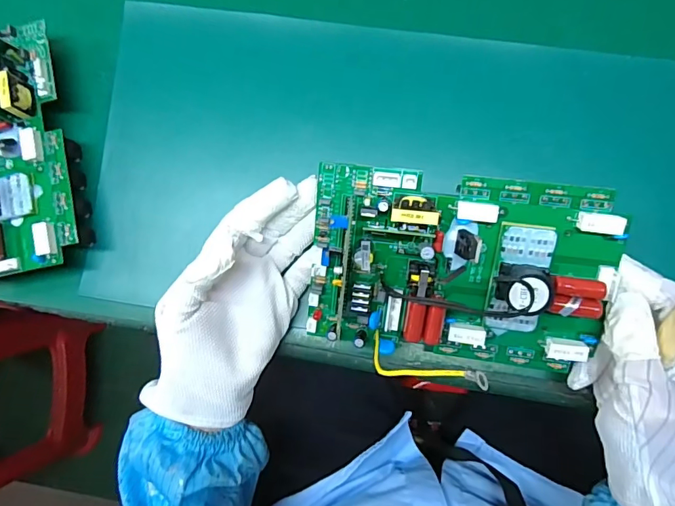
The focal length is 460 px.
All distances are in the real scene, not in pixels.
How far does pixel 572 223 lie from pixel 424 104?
13.9 centimetres

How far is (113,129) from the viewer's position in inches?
13.46

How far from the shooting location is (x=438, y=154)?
338mm

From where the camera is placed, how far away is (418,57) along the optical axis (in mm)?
341

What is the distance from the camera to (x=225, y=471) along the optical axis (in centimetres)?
31.1

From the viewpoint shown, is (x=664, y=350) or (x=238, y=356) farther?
(x=238, y=356)

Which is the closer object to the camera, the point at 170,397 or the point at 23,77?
the point at 170,397

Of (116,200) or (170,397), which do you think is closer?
(170,397)

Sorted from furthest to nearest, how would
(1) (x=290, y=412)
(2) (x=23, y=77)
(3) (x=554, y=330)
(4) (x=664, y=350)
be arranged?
(1) (x=290, y=412), (2) (x=23, y=77), (3) (x=554, y=330), (4) (x=664, y=350)

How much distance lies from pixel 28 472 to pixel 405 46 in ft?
3.400

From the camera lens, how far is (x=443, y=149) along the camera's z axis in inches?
13.34

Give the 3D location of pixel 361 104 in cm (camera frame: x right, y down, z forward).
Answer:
(1.8, -11.3, 35.0)

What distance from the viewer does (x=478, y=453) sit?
0.471m

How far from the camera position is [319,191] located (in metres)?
0.283

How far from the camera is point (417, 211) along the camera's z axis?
258mm

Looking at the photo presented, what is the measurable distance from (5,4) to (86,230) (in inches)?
10.57

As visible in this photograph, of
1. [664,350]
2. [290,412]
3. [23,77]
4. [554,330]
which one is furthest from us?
[290,412]

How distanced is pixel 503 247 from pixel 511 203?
0.085ft

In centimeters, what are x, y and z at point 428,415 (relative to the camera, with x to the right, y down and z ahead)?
(11.0, 19.8, 56.1)

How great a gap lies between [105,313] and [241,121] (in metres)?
0.181

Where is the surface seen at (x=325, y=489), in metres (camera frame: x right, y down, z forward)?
(-0.012, 0.214, 0.413)

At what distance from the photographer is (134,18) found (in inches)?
13.56

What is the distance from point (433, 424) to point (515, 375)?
10.40 inches
